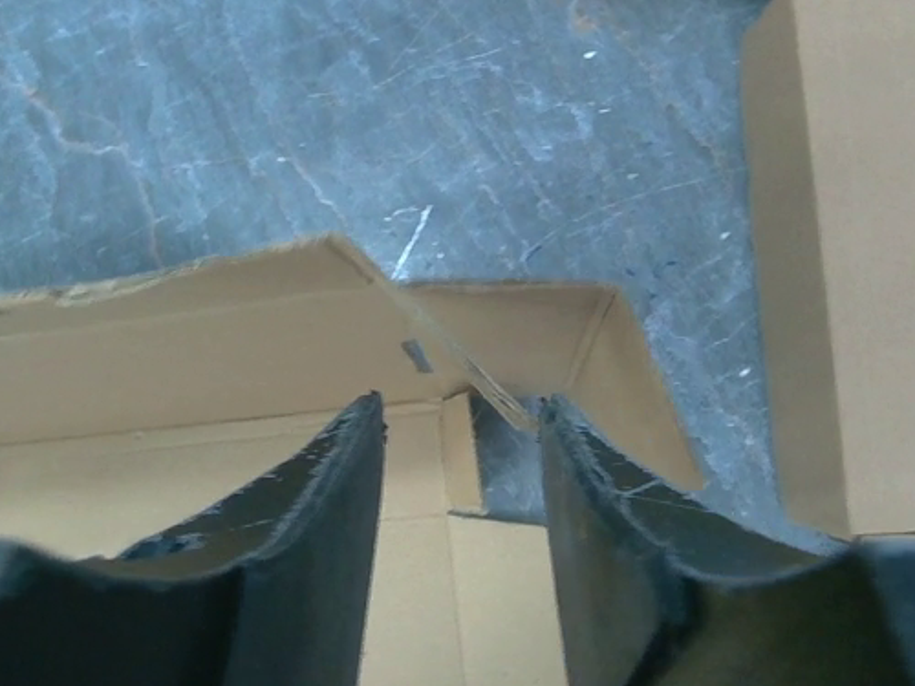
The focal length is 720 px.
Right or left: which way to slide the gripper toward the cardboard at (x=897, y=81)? right
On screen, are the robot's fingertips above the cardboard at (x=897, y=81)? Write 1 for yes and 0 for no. 0
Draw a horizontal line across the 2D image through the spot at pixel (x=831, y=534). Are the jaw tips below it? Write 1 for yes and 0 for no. 0
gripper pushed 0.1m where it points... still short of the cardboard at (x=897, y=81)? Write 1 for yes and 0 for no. 1
